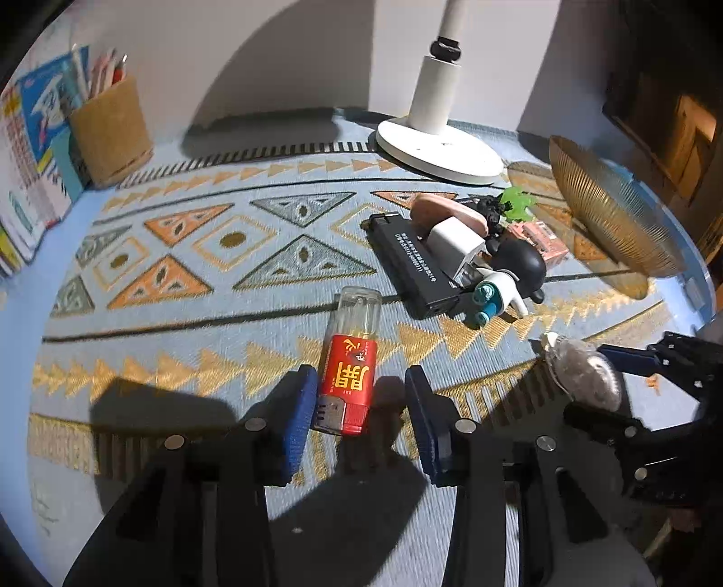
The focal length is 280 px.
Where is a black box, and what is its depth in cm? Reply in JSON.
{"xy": [409, 267], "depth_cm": 15.8}
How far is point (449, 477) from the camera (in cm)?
6.4
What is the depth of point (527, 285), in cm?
15.1
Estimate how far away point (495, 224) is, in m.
0.190
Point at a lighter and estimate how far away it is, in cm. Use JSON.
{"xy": [350, 361], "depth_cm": 12.1}
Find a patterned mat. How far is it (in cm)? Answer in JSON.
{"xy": [190, 289], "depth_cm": 14.7}
